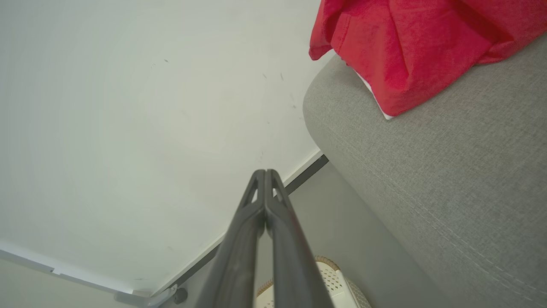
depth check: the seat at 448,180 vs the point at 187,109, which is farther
The point at 187,109 is more distant.
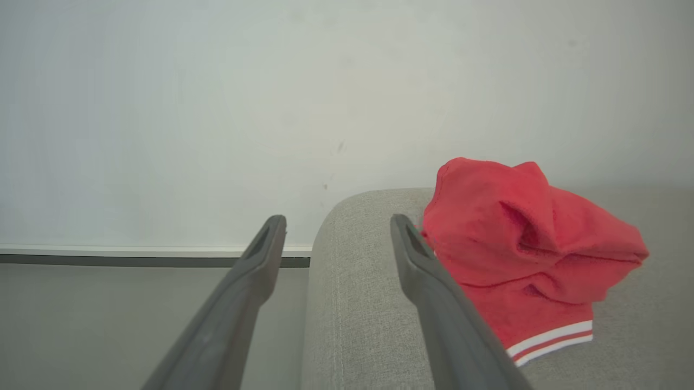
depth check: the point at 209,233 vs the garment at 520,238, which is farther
The point at 209,233 is more distant.
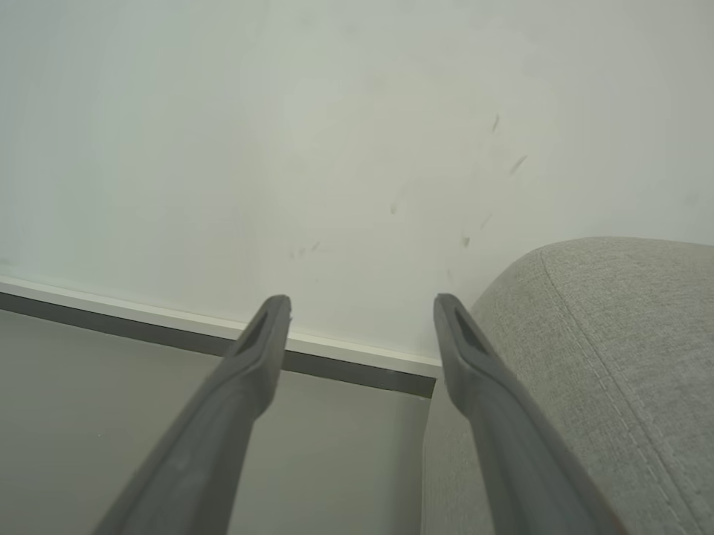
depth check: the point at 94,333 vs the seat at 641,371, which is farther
The point at 94,333 is more distant.
